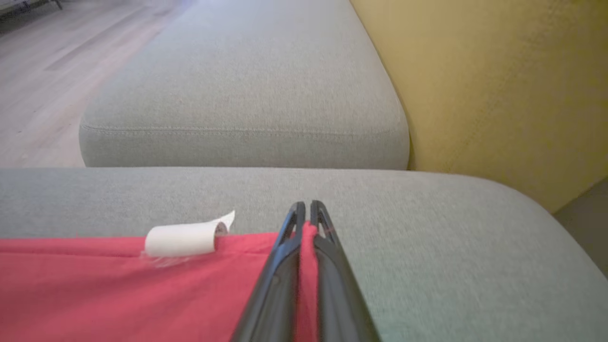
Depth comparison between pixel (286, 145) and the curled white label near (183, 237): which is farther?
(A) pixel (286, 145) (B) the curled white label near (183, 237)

A

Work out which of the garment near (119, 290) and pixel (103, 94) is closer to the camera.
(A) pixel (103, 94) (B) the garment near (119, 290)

B

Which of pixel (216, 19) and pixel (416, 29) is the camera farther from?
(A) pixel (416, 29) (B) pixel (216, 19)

B

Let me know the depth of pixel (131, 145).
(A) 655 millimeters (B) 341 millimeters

B

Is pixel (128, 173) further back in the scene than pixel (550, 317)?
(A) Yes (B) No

A

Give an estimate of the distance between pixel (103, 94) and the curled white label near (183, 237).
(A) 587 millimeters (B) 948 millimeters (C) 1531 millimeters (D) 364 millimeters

D

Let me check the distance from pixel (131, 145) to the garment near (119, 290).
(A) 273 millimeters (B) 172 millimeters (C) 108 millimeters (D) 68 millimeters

A

